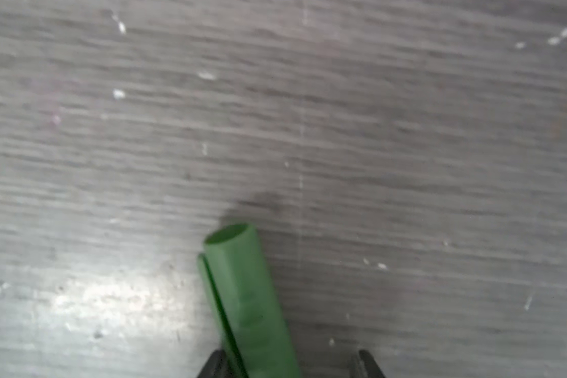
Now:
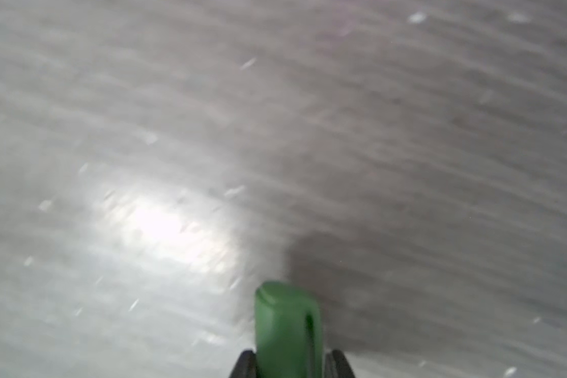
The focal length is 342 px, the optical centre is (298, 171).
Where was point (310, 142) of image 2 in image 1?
[58, 228]
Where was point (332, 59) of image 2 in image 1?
[53, 148]
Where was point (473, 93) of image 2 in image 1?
[190, 151]
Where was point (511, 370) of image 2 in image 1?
out of view
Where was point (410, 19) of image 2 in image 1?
[111, 98]
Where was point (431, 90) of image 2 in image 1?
[152, 156]
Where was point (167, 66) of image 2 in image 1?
out of view
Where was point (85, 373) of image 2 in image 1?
out of view
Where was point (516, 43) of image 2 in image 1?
[211, 99]
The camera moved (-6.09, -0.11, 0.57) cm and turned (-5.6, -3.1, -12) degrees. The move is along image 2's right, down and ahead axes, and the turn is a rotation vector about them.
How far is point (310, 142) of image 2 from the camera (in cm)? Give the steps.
Match in image 1: (58, 228)
Lens distortion: small
With the camera's turn undone = (58, 228) rotated by (5.6, 3.1, 12) degrees = (83, 146)
Shift in x = 83 - 310 = -227 px
Pixels from centre = 83 - 298 = -215 px
Depth = (focal length · move right - pixels from centre · move ahead) / shift = (342 · (-6.09) - (-215) · 0.57) / (-227) = (-2082.78 - (-122.55)) / (-227) = -1960.23 / (-227) = 8.6 cm
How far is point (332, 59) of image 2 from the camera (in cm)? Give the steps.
Match in image 1: (53, 148)
Lens distortion: small, but non-square pixels can throw off triangulation
Estimated depth ≈ 8.1 cm
